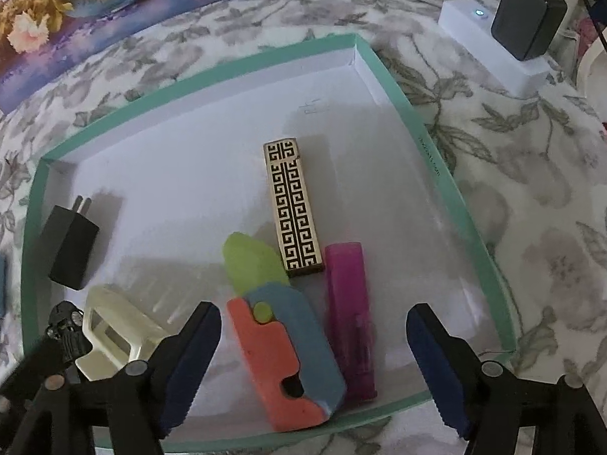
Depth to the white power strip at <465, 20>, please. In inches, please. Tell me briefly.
The z-distance from the camera to the white power strip at <465, 20> is 8.3 inches.

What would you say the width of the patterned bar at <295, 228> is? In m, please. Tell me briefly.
Measured across, the patterned bar at <295, 228> comes to 0.019 meters.

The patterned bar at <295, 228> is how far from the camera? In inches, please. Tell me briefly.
From the lens, the patterned bar at <295, 228> is about 6.2 inches away.

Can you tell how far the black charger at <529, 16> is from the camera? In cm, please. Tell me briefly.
The camera is separated from the black charger at <529, 16> by 14.5 centimeters.

